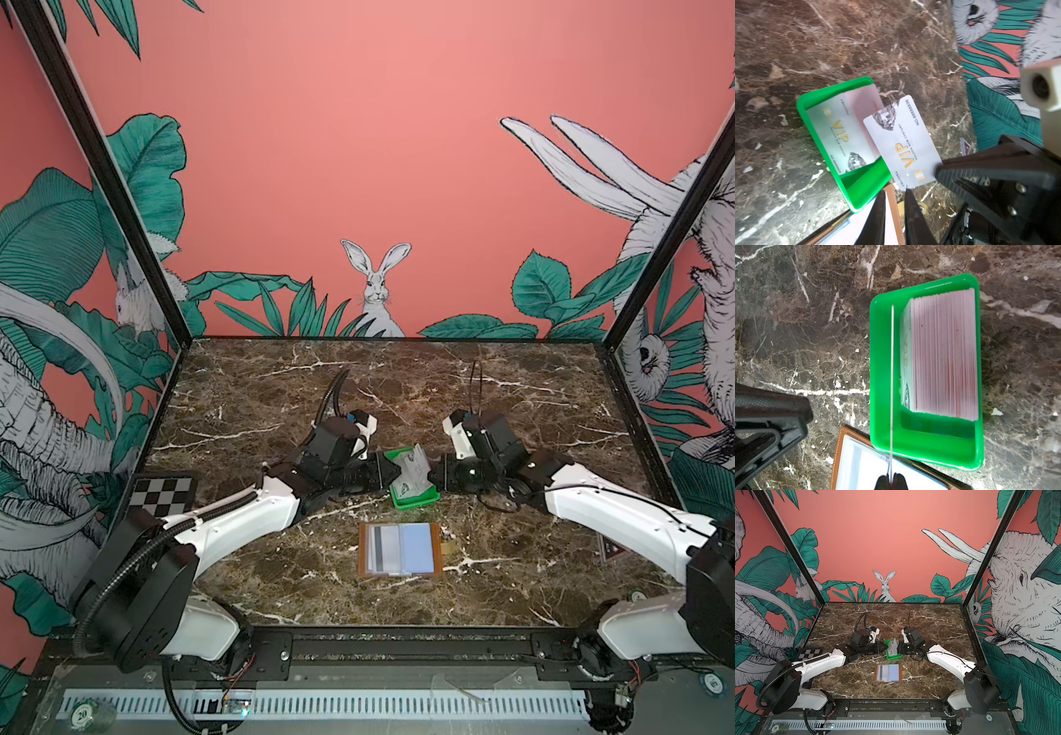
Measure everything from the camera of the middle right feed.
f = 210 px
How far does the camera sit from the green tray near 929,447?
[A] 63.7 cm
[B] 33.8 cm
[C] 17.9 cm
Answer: C
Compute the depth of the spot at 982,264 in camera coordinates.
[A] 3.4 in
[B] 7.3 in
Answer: B
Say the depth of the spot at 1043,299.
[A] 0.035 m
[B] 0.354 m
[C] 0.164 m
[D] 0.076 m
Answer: C
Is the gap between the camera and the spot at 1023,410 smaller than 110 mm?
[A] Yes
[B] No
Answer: B
